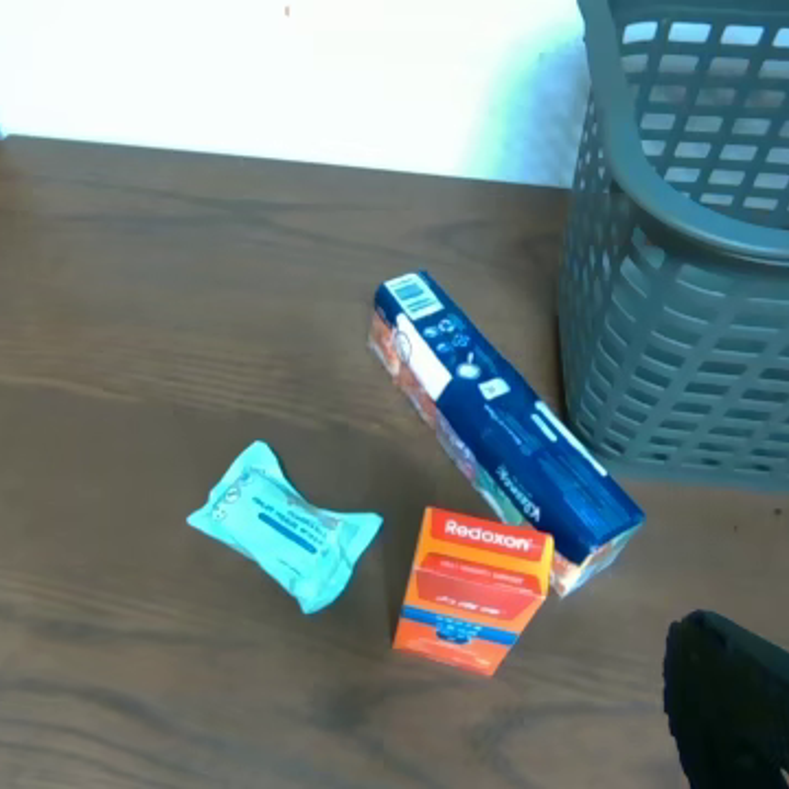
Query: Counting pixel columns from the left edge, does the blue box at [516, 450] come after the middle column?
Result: yes
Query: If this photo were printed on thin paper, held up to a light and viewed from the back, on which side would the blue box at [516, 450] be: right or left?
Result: left
